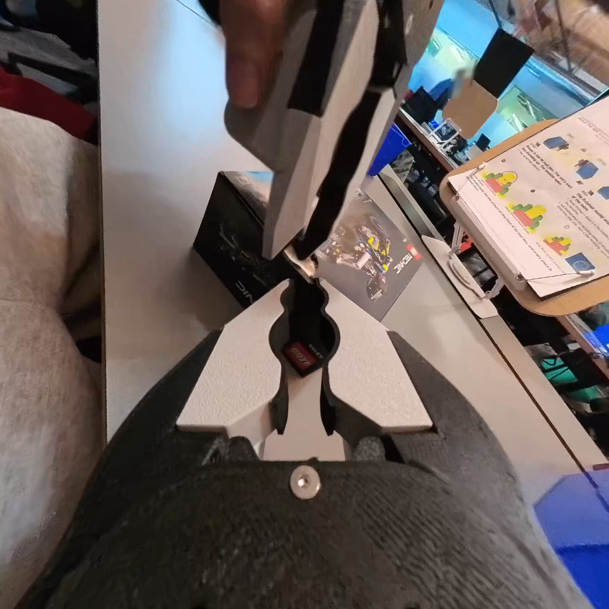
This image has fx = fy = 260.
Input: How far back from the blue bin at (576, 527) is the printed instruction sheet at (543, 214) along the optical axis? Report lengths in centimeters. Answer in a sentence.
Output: The offset in depth of the printed instruction sheet at (543, 214) relative to the blue bin at (576, 527) is 24.4 cm.
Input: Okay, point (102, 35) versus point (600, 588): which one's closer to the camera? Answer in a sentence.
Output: Of point (600, 588) and point (102, 35), the one nearer the lens is point (600, 588).
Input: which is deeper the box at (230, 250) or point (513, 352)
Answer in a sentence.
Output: Given the box at (230, 250) and point (513, 352), the farther one from the lens is point (513, 352).
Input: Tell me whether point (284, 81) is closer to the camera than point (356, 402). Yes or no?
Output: No.
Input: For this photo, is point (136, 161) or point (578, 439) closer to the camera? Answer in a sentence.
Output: Between point (578, 439) and point (136, 161), the nearer to the camera turns out to be point (136, 161).
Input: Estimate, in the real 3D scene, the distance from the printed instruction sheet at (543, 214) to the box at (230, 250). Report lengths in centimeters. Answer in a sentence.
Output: The straight-line distance between the printed instruction sheet at (543, 214) and the box at (230, 250) is 54.4 cm.
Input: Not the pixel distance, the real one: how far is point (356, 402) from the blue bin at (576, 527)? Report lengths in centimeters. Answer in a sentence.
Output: In the real scene, point (356, 402) and the blue bin at (576, 527) are separated by 27.3 cm, point to point.
